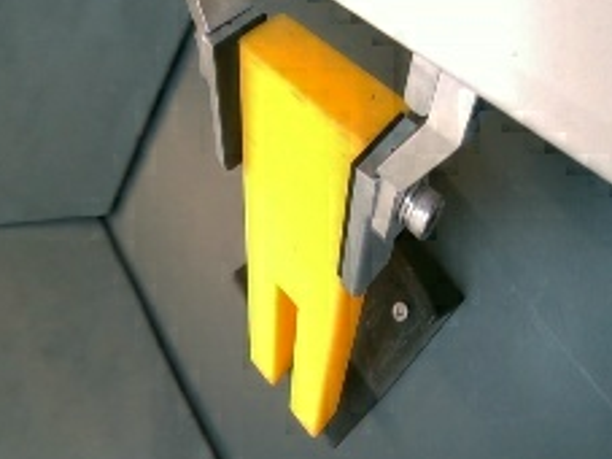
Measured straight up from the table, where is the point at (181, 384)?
approx. 0.0 cm
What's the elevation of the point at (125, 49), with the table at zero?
approx. 3.4 cm
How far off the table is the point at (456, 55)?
approx. 20.1 cm
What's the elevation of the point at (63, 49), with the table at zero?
approx. 6.5 cm
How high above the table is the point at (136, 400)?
approx. 3.5 cm
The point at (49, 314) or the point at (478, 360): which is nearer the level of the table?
the point at (478, 360)
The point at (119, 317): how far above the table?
approx. 2.2 cm
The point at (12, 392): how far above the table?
approx. 9.9 cm
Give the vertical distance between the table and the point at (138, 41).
approx. 2.9 cm
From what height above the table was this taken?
approx. 28.2 cm
